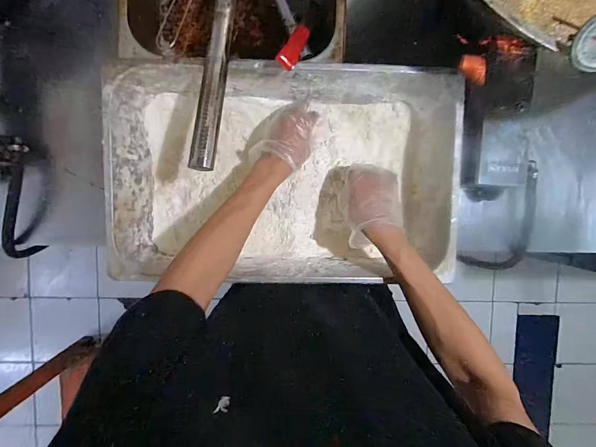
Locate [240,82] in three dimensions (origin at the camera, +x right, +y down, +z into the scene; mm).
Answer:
(-92, -226, 533)

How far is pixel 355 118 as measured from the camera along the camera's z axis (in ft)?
2.011

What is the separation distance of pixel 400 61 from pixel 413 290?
498 millimetres

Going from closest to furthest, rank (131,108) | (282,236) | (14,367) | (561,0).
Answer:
1. (561,0)
2. (131,108)
3. (282,236)
4. (14,367)

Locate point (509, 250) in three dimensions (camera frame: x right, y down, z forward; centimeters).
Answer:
(43.4, 5.5, 67.5)

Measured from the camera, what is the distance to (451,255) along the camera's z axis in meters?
0.504

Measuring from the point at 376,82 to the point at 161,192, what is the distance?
41.6 cm

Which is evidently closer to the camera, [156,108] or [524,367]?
[156,108]

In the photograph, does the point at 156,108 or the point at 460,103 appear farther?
the point at 156,108

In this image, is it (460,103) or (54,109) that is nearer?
(460,103)

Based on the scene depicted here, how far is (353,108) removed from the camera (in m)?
0.608

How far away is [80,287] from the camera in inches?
58.53

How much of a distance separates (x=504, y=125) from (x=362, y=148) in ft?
0.801

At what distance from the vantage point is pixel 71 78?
65.1 centimetres

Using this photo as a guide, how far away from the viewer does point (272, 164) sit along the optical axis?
50.6 cm

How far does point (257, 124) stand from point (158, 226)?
0.851 ft

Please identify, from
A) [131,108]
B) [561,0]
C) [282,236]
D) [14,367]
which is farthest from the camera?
[14,367]

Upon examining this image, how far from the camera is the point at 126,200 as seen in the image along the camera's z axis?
51.6 cm

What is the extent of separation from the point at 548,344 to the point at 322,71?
1.830 metres

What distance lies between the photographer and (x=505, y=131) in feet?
1.879

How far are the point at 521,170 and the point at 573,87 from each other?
0.616ft

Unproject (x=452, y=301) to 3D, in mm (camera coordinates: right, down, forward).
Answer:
(204, 103, 434)

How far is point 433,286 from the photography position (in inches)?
17.32
